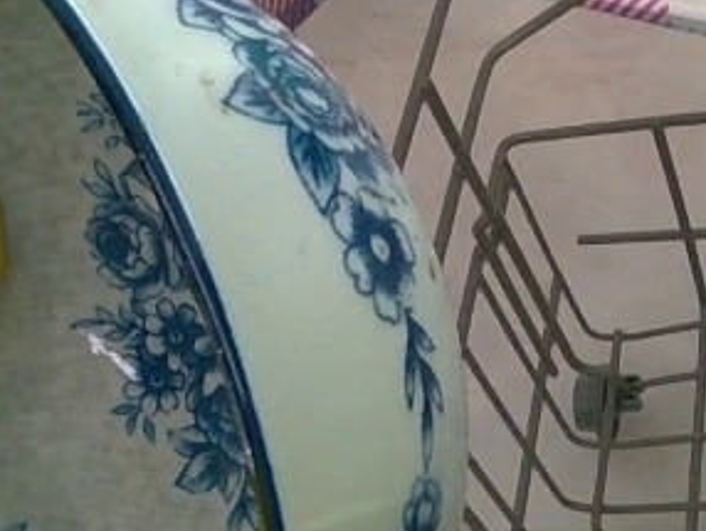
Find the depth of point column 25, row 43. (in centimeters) 13.0cm.
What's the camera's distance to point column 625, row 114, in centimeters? 58.3cm.
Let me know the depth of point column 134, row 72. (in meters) 0.075m.
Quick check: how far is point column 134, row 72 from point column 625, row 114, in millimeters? 546mm.
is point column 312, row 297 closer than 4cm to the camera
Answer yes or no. No.
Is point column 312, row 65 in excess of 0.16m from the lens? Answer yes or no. No.
